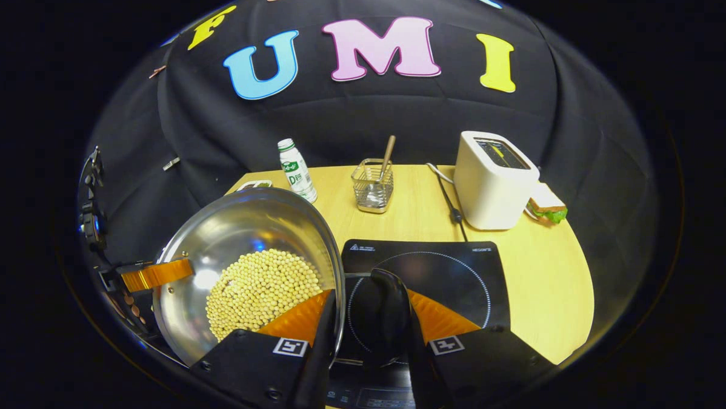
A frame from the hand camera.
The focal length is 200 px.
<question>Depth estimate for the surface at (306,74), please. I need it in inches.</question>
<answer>20.1 in</answer>
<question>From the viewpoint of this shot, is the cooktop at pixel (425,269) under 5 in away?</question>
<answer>nope</answer>
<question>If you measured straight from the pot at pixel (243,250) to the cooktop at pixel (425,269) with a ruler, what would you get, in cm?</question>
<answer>26.8 cm</answer>
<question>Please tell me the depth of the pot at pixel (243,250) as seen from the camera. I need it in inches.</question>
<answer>8.8 in</answer>
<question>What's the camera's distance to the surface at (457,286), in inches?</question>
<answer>9.4 in</answer>
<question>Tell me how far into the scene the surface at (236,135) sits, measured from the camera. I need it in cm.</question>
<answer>66.9 cm</answer>
